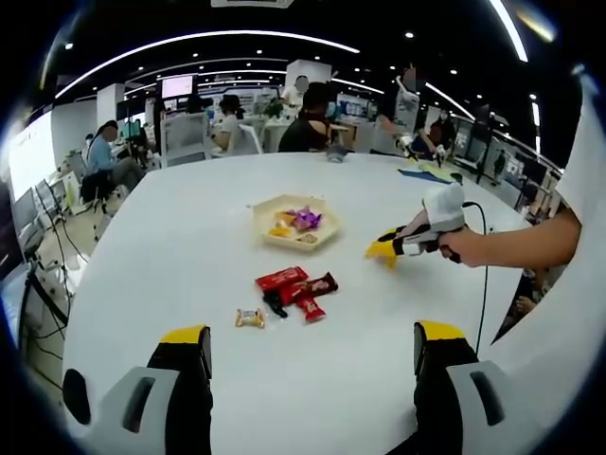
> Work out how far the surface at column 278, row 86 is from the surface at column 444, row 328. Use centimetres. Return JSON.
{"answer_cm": 676.4}
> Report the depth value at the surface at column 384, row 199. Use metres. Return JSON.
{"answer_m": 0.660}
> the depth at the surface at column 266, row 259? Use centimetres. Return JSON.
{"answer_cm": 37.6}
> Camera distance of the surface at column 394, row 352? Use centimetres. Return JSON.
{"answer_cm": 23.5}
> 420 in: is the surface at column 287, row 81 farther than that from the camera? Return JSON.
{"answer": false}
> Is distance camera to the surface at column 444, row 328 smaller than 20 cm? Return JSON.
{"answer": true}
